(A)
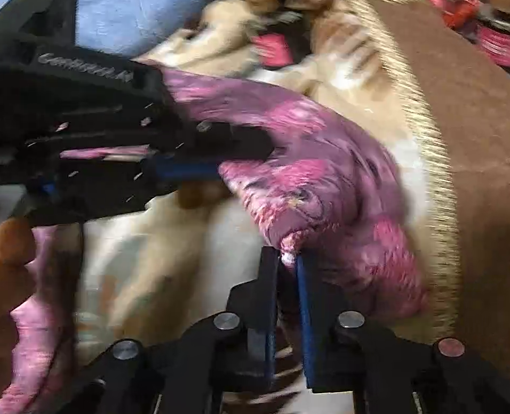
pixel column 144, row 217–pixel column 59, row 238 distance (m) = 0.081
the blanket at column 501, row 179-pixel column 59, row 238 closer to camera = blanket at column 501, row 179
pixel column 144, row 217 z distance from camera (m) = 0.264
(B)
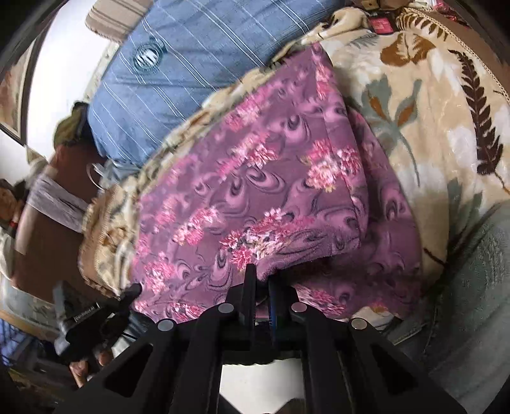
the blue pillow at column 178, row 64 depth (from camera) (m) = 0.396
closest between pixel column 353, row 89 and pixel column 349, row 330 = pixel column 349, row 330
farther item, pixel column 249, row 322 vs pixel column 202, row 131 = pixel column 202, row 131
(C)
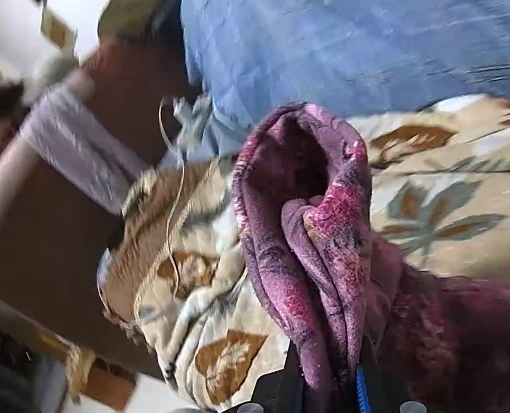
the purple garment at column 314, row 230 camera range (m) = 0.095
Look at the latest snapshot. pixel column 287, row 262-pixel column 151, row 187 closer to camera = pixel column 287, row 262
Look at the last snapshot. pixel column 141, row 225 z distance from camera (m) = 0.668
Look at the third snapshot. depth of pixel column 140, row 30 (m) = 0.800
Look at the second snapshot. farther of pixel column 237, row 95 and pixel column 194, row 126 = pixel column 194, row 126
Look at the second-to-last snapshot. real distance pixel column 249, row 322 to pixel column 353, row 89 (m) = 0.264
